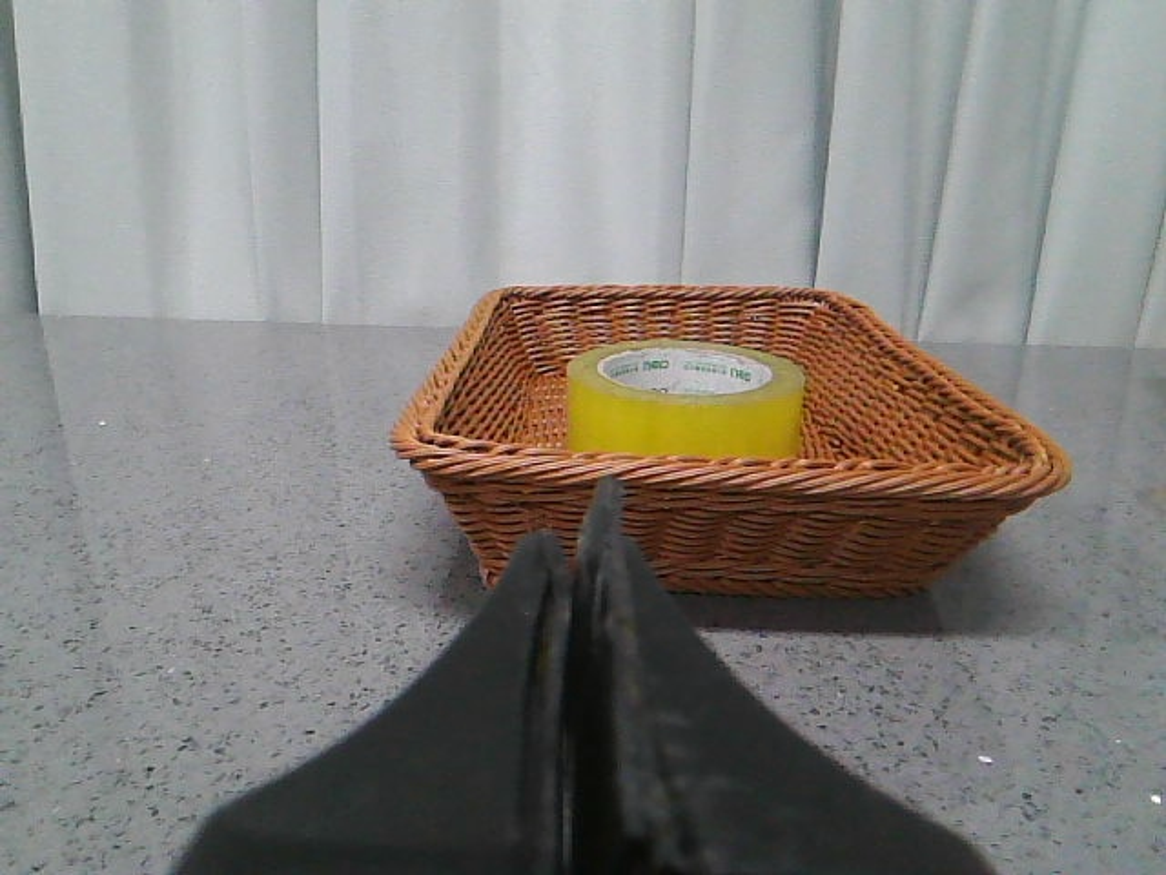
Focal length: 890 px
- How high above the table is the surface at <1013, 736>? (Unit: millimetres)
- It's 0 mm up.
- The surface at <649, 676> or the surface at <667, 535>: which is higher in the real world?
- It's the surface at <649, 676>.
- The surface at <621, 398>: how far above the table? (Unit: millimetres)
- Its height is 63 mm.
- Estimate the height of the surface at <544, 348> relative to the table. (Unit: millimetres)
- Its height is 28 mm.
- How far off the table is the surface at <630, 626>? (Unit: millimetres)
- Its height is 125 mm.
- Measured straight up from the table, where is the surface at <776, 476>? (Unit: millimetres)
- It's 65 mm up.
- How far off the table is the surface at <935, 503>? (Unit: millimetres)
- Its height is 55 mm.
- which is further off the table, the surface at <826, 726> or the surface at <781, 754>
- The surface at <781, 754> is higher.
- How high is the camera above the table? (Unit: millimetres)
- The camera is at 173 mm.
